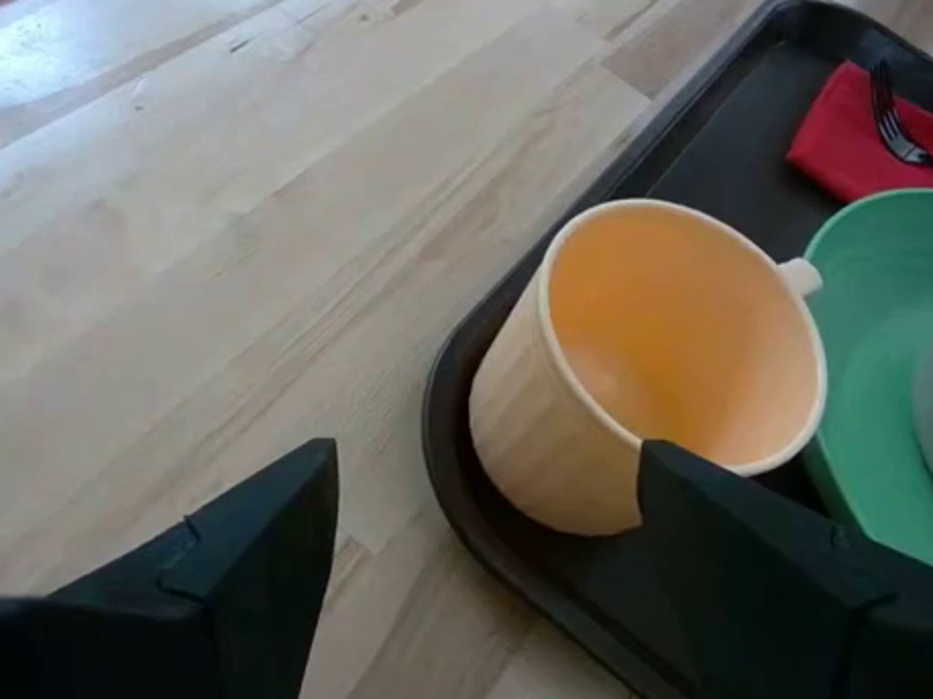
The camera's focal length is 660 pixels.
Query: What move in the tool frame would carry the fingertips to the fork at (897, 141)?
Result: right 26.0 cm / up 4.5 cm / forward 31.3 cm
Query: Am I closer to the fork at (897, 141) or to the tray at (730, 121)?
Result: tray
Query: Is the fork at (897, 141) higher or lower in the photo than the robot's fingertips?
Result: higher
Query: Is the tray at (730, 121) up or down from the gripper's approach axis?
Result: up
